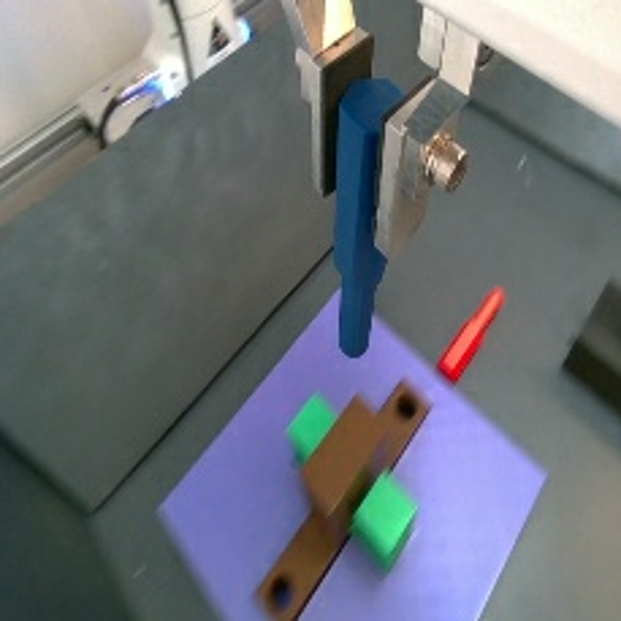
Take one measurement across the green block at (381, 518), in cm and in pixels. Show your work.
Actual size: about 3.5 cm
Endpoints: (362, 507), (408, 535)
Size in pixels = sqrt((408 - 362)^2 + (535 - 507)^2) = 54 px
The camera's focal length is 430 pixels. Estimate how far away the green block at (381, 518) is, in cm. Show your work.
Depth = focal length * actual size / size in pixels = 430 * 3.5 / 54 = 27.9 cm
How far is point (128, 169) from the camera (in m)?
0.419
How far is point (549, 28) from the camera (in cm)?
6.5
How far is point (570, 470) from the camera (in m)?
0.398
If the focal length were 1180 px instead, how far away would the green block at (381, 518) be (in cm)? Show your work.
Depth = focal length * actual size / size in pixels = 1180 * 3.5 / 54 = 76.5 cm
